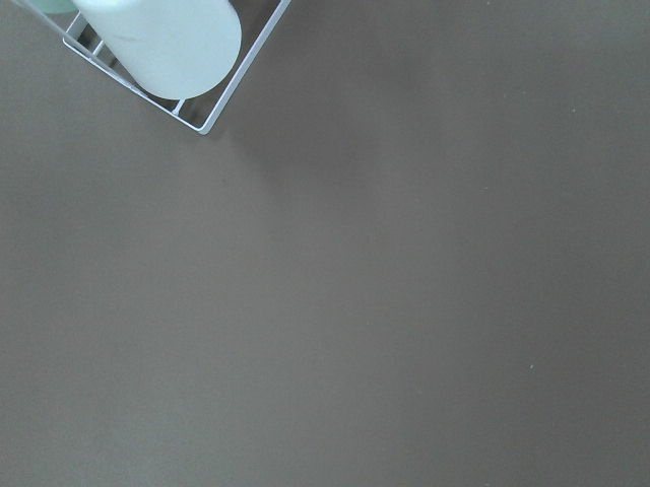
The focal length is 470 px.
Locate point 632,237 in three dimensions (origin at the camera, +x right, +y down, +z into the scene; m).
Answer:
(0.244, -0.006, 0.374)

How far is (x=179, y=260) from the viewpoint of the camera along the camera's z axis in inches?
15.01

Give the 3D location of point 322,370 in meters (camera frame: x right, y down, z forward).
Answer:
(-0.002, 0.101, 0.380)

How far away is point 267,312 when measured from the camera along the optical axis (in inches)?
14.98

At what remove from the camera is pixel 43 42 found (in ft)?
1.248

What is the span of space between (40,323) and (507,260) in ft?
1.253

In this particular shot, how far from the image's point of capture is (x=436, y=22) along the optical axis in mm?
374

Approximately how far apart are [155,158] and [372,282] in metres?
0.201

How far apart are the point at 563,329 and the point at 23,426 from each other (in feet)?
1.464

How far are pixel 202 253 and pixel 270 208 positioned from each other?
6.6cm

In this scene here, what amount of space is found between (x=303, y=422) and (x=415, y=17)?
1.106 ft

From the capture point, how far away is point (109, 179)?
38.1 cm

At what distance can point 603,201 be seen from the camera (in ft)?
1.225

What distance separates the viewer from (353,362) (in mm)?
380

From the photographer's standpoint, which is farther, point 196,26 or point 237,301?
point 237,301

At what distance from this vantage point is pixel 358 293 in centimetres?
37.9

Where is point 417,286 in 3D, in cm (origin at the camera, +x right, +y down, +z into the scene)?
(7.4, 3.3, 37.8)

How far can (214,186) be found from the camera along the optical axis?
38.0 cm

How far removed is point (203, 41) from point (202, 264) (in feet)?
0.588

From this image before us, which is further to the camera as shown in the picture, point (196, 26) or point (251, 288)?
point (251, 288)
